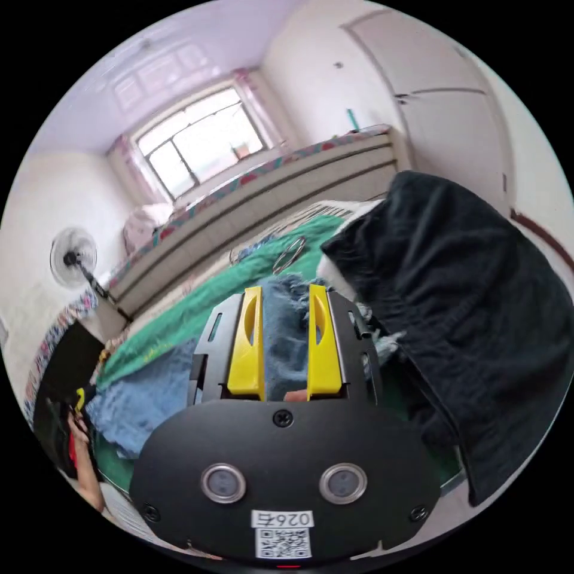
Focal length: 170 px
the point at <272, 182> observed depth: 1210 mm.
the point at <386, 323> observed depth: 184 mm.
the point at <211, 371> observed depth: 64 mm.
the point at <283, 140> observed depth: 2471 mm.
